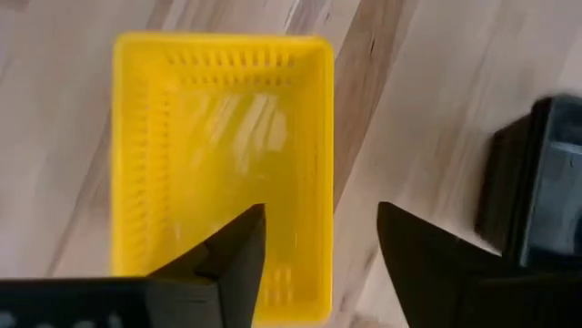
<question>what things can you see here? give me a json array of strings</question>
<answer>["yellow basket", "dark box-like object", "black gripper fingers", "wood-look surface"]</answer>
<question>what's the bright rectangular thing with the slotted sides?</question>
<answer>a yellow plastic basket</answer>
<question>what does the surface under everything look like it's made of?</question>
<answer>wood, or something wood-look</answer>
<question>Depth check: which is nearer the camera, the yellow basket at (218, 137) or pixel (238, 247)?</question>
<answer>pixel (238, 247)</answer>
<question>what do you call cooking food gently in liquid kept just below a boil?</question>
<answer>simmering</answer>
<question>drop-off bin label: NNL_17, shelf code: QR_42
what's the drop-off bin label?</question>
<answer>NNL_17</answer>
